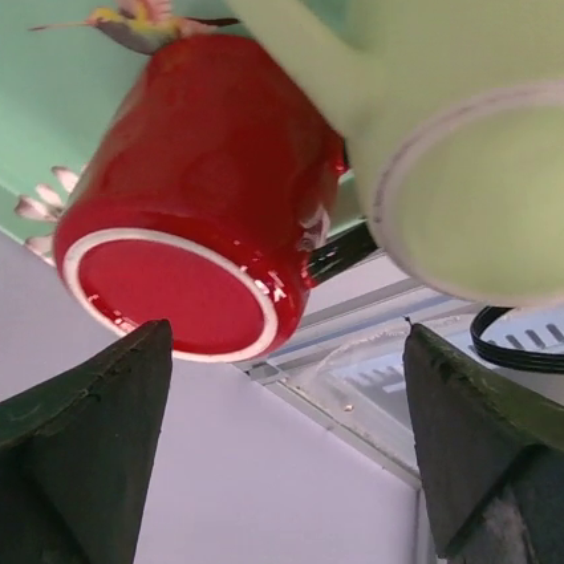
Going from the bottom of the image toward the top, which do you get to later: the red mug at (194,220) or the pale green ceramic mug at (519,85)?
The pale green ceramic mug
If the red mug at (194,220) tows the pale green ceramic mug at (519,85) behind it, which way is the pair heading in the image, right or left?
Left
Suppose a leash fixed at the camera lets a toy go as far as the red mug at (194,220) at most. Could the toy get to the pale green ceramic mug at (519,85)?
Yes
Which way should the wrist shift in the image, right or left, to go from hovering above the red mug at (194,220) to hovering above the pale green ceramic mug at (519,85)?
Right
